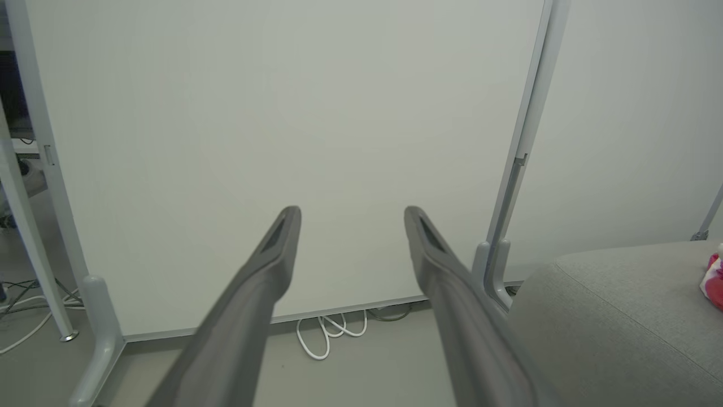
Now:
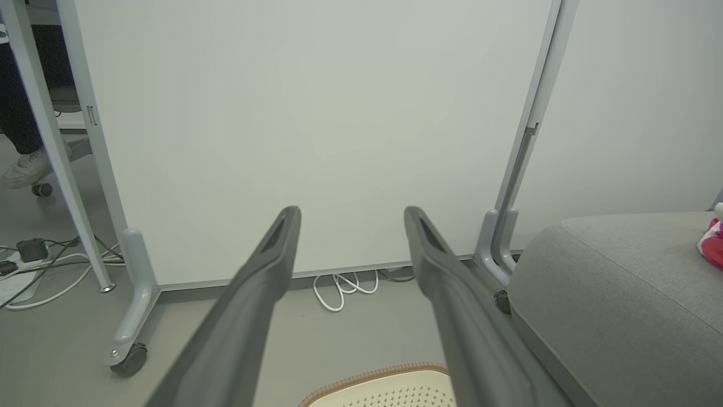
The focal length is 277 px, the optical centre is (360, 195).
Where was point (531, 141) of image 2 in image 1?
[521, 171]
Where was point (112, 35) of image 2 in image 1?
[73, 69]
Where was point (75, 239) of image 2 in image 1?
[36, 281]
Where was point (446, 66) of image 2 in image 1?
[432, 99]
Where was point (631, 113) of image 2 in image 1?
[617, 141]
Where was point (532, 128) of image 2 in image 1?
[521, 158]
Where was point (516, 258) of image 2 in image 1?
[511, 291]
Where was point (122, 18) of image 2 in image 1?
[84, 51]
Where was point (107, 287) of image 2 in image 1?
[69, 335]
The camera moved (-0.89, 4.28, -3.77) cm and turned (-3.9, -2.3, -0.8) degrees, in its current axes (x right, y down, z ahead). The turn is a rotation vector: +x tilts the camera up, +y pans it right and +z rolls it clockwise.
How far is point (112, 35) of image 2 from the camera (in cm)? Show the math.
Match in image 1: (73, 69)
Lens distortion: too large to triangulate
Depth: about 46.0 cm
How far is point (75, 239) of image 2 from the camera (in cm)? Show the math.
Match in image 1: (36, 281)
Lens distortion: too large to triangulate
Depth: about 90.9 cm
